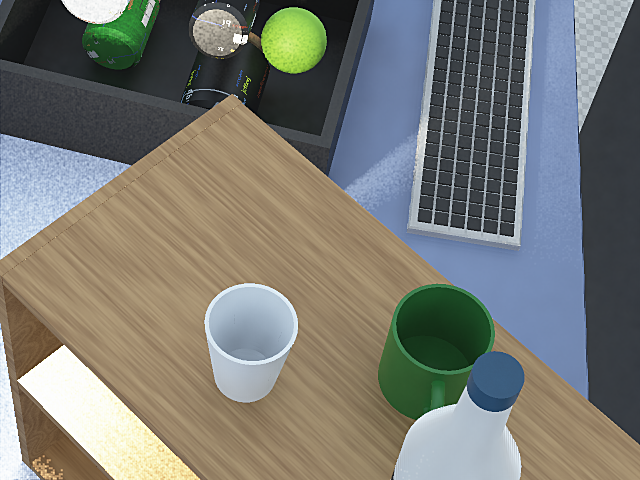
Depth ordering question: the point at [459, 180] in front of the cup at [249, 337] relative to the camera? Answer yes or no. -> No
Roughly how far is the point at [258, 277] from the mug at [436, 342] in the actual scene, in m? -> I'd say 0.15 meters.
Check whether the distance from the camera to the mug at [436, 342] is below 2 meters. Answer yes or no. -> Yes
1 meter: is the keyboard at [474, 123] farther than that from the camera? Answer yes or no. -> Yes
Judging by depth only, is the point at [258, 277] nearer to the viewer than the point at [426, 132]? Answer yes or no. -> Yes
How far into the scene is the point at [590, 151], counting from the camera, in m? -> Its depth is about 2.35 meters.
I want to know how far the point at [590, 151] is from the keyboard at [474, 123]. (in m) -> About 0.62 meters apart.
Taking the point at [538, 458] as the closer one, how much farther is the point at [519, 167], in m? -> Looks like 0.60 meters.
